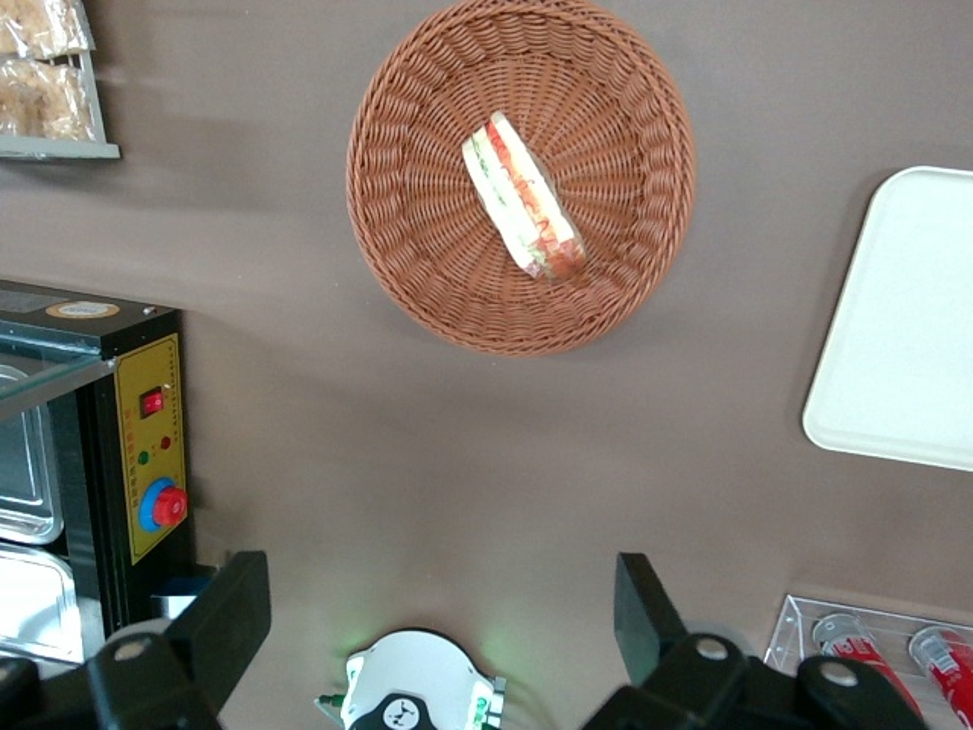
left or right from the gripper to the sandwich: Right.
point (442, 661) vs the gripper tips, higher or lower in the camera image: Lower.
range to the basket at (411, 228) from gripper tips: 17.4 inches.
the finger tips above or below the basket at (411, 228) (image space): Below.
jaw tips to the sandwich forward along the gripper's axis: 12.8 inches.
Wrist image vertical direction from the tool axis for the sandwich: Up.
